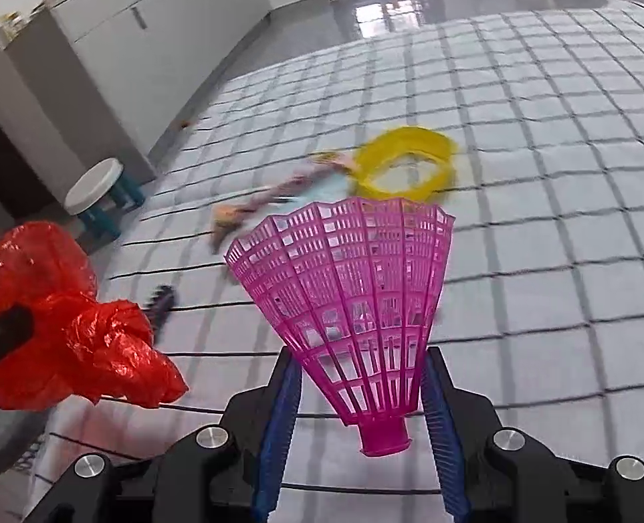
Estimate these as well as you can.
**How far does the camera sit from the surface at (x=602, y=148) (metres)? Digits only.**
0.25

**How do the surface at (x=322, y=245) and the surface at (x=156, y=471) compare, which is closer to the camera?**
surface at (x=156, y=471)

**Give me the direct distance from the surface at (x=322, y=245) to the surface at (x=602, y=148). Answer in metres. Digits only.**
0.26

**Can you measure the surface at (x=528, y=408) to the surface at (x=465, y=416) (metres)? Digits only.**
0.11

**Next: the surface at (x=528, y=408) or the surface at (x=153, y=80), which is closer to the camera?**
surface at (x=528, y=408)

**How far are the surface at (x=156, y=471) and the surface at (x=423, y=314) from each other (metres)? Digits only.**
0.08

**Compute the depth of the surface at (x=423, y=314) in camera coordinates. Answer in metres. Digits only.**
0.11

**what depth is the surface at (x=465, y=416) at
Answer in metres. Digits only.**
0.08

